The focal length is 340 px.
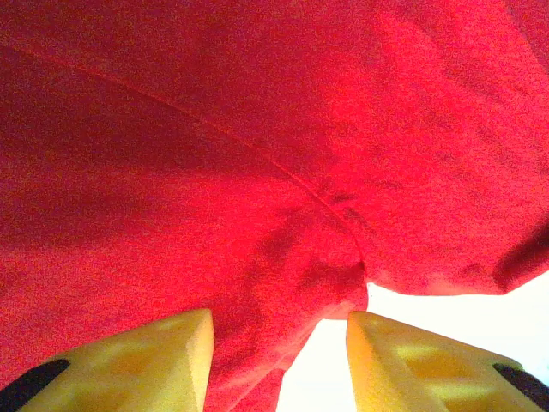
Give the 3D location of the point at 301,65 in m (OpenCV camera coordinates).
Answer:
(0.010, -0.052, 0.125)

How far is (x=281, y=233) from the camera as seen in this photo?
0.146 m

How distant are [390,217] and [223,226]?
8.7 centimetres

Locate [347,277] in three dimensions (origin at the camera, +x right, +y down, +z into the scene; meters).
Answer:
(0.035, 0.035, 0.161)

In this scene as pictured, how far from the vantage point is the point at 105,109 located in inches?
4.06

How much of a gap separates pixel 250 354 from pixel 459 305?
17.1 centimetres

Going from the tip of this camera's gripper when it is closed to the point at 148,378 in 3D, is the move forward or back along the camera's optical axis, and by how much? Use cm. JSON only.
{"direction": "back", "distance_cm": 3.5}

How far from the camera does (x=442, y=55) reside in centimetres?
15.1

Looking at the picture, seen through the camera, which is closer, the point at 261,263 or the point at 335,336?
the point at 261,263

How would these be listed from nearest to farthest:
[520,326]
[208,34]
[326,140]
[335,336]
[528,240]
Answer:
[208,34] → [326,140] → [335,336] → [528,240] → [520,326]

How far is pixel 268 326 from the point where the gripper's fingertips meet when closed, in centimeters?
5.3

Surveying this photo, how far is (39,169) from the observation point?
10.0 centimetres

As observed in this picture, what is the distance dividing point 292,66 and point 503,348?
1.040ft

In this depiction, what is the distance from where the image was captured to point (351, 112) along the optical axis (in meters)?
0.141

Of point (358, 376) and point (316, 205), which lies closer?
point (358, 376)

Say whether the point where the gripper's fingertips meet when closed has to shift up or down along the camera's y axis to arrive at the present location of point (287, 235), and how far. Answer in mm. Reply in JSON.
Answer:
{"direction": "up", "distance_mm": 21}

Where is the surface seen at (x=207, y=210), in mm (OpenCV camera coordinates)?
(-26, 2, 129)

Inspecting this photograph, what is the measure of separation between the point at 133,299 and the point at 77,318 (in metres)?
0.020

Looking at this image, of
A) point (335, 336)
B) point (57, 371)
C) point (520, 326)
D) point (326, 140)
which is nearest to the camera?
point (57, 371)

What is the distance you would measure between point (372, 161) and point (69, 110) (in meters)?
0.121

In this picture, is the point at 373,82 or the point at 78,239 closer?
the point at 78,239

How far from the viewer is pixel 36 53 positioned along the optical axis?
0.091 m

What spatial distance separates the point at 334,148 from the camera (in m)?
0.143

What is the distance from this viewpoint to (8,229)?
10.2 cm

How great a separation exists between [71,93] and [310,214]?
98 millimetres

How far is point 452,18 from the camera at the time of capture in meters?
0.144

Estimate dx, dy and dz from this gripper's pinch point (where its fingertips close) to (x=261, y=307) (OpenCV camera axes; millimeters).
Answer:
(-7, 10, 50)
